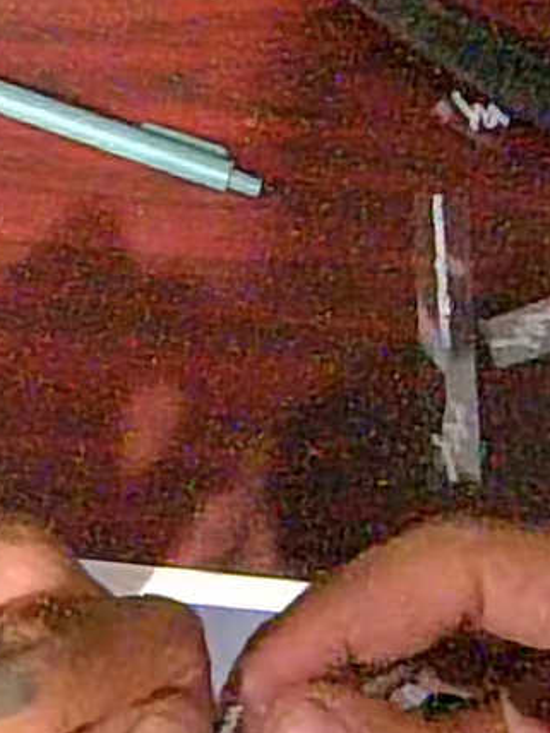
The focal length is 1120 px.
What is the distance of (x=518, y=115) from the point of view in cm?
36.3

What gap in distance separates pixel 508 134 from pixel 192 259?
0.358 feet

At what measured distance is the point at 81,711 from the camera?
0.597 feet

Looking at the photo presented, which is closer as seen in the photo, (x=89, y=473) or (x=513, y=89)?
(x=89, y=473)

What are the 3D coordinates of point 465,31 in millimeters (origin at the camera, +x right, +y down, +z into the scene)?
(63, -111, 370)

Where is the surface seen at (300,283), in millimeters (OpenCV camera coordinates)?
(8, -27, 355)

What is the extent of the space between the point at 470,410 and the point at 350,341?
1.62 inches

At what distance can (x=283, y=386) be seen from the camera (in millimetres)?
349

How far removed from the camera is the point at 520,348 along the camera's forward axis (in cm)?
35.2

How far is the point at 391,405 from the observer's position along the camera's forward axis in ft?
1.145

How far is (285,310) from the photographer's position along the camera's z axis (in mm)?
353

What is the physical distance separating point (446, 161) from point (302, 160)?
4.6 centimetres

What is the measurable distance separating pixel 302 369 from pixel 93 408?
0.215ft

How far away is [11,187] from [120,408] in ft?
0.262

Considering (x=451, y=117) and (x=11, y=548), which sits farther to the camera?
(x=451, y=117)

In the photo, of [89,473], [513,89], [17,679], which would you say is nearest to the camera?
[17,679]

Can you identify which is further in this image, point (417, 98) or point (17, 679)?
point (417, 98)

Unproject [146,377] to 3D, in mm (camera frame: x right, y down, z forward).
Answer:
(-40, 3, 343)

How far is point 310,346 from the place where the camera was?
35.2 cm

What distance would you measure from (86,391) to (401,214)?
0.115m

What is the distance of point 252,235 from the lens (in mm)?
356

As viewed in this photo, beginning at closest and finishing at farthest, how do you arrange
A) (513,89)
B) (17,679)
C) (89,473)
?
(17,679), (89,473), (513,89)

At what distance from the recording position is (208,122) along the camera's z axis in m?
0.359
